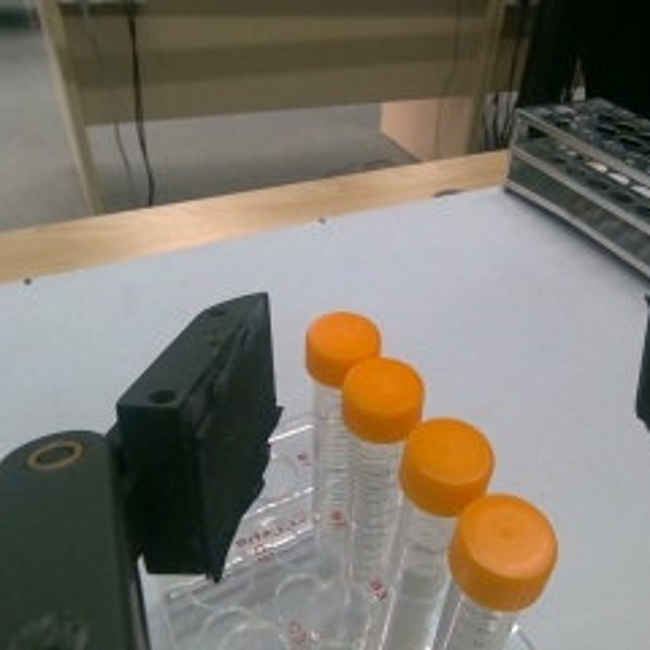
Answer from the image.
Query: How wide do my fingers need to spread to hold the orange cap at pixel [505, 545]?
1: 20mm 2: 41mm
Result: 1
